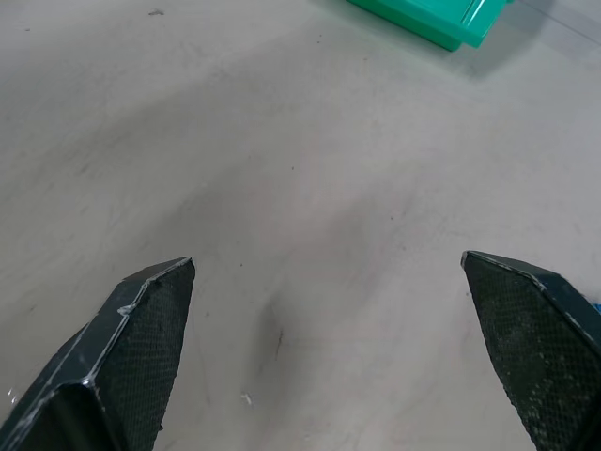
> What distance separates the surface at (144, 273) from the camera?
8.1 centimetres
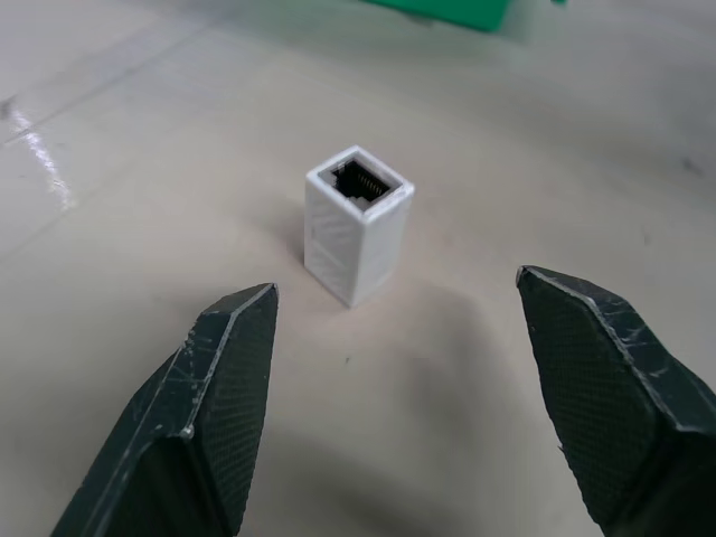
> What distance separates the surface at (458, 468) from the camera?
9.2 centimetres
